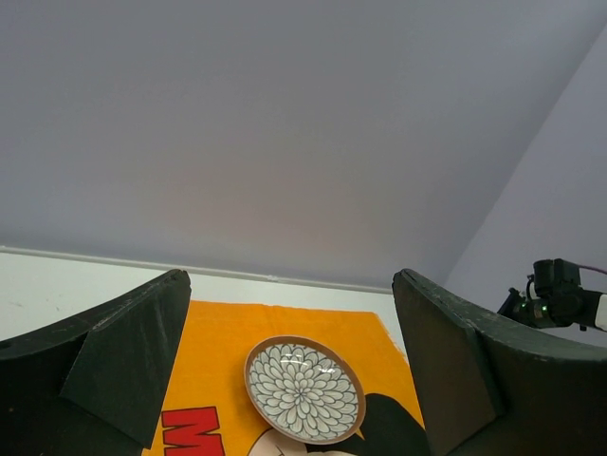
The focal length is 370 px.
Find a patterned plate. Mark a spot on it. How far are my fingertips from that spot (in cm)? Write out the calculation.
Where the fingertips would meet: at (291, 274), depth ≈ 14.9 cm
Patterned plate: at (302, 387), depth ≈ 61.4 cm
Ahead = object depth − fingertip depth = 61.4 − 14.9 = 46.5 cm
Right of the fingertips ≈ -0.1 cm
Down from the fingertips ≈ 23.8 cm
Distance = √(ahead² + right² + down²) = √(46.5² + (-0.1)² + 23.8²) = 52.2 cm
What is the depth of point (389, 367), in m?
0.75
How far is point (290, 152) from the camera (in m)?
0.75
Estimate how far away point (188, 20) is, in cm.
58.0
